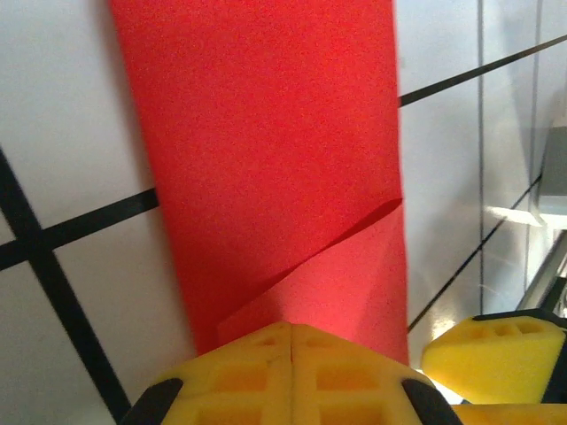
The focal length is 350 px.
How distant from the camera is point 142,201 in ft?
0.23

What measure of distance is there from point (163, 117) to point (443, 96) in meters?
0.13

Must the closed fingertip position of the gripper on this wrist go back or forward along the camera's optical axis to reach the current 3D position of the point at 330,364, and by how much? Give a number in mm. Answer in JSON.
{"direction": "back", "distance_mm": 23}

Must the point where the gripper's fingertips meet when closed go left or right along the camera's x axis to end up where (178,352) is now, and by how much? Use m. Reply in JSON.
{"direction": "left", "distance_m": 0.026}

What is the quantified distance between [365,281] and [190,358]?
6.9 centimetres

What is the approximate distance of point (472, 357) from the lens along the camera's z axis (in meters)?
0.17

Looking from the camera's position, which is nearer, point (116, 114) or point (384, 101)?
point (116, 114)

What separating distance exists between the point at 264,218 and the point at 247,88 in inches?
1.28

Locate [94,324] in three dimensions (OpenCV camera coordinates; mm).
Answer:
(-37, 21, 68)

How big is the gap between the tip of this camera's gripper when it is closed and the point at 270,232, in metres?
0.03

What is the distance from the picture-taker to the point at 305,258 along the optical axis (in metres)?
0.10

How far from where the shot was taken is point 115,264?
0.227 ft

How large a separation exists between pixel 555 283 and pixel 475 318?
0.29 metres

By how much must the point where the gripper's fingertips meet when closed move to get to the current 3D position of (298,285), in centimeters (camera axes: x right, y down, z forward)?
(0.3, -1.3, 1.0)

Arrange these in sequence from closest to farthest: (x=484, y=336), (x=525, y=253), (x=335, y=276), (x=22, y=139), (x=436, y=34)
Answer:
(x=22, y=139), (x=335, y=276), (x=436, y=34), (x=484, y=336), (x=525, y=253)

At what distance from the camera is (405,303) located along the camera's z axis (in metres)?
0.15

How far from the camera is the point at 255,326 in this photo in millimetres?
95

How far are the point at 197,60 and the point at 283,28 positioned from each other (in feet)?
0.09

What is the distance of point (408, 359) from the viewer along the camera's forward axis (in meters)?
0.16

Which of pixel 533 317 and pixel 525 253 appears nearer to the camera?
pixel 533 317

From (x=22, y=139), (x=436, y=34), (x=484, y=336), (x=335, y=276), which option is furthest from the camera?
(x=484, y=336)

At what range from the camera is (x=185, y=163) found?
0.07 metres

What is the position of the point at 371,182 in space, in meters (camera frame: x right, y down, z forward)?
(0.031, -0.011, 0.123)

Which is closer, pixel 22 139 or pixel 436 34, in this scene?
pixel 22 139

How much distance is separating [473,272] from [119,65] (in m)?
0.21

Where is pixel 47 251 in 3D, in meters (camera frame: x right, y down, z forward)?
(-0.041, 0.006, 0.061)

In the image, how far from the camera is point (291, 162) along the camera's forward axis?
9.6 centimetres
